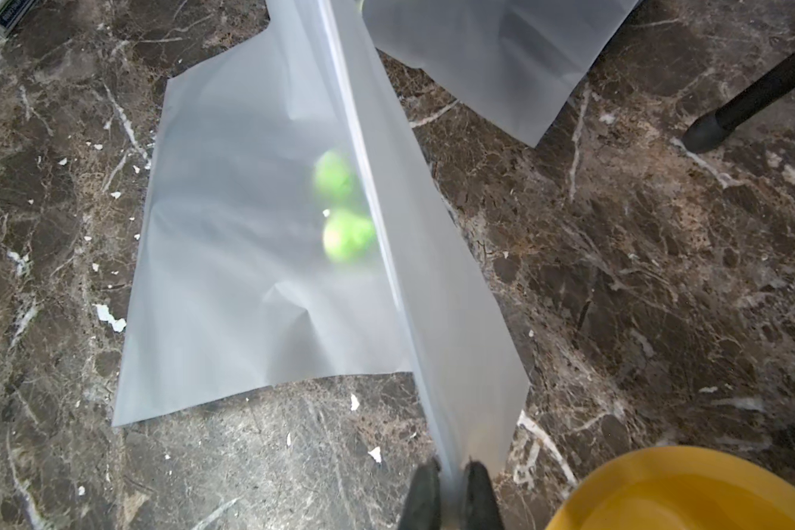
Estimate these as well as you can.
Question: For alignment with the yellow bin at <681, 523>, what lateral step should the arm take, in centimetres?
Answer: Approximately 10.6 centimetres right.

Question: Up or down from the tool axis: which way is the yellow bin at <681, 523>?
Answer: Move down.

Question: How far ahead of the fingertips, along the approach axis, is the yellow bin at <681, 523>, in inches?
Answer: Around 1.9 inches to go.

